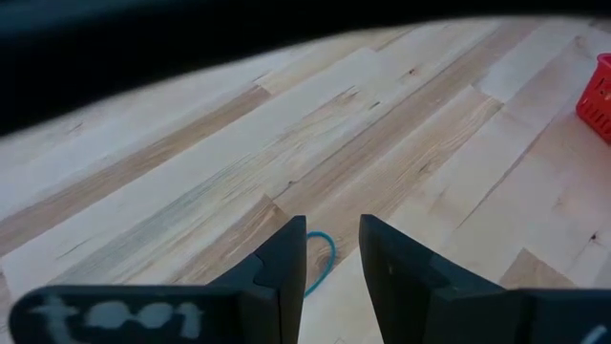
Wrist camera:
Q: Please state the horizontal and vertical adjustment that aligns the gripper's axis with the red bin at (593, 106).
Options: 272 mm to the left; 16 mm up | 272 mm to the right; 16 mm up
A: 272 mm to the right; 16 mm up
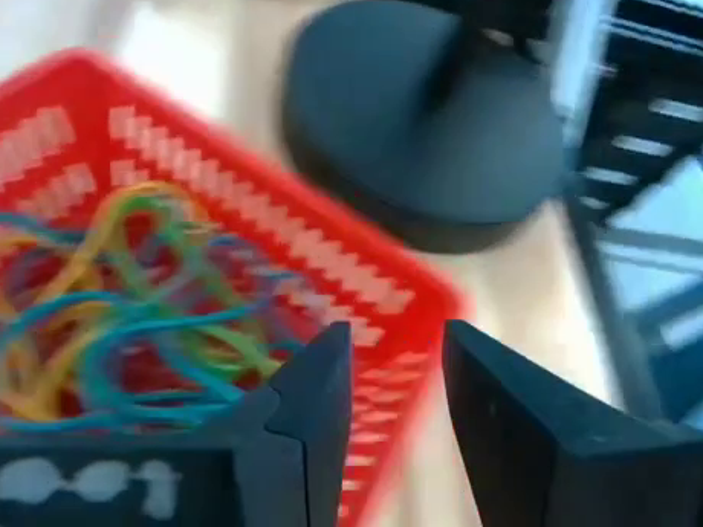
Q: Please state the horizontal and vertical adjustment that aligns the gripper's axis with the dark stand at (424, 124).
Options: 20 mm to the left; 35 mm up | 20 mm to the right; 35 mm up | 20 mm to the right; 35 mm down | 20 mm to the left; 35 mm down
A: 20 mm to the right; 35 mm up
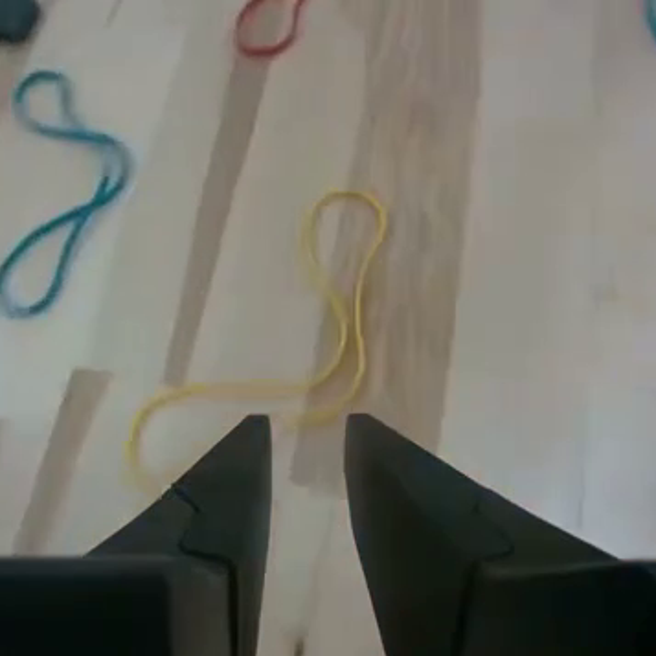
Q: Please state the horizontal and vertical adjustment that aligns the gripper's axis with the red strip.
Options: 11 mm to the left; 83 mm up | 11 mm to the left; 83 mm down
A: 11 mm to the left; 83 mm up
